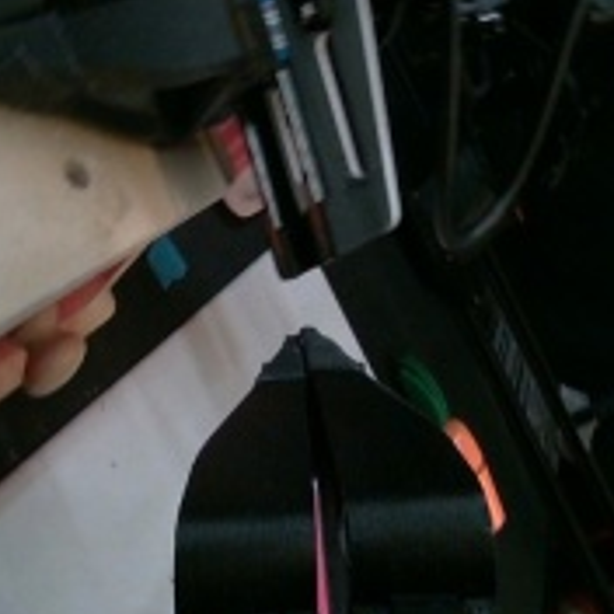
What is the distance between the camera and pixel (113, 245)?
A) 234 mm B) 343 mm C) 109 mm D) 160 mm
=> D
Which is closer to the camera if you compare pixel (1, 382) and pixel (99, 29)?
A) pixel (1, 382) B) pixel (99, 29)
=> B
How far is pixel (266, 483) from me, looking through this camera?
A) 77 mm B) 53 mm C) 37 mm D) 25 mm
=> A
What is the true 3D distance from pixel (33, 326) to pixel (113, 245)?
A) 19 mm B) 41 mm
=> B
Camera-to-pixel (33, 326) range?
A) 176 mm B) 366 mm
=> A
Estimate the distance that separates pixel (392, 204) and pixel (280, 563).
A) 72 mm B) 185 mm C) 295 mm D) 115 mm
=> D
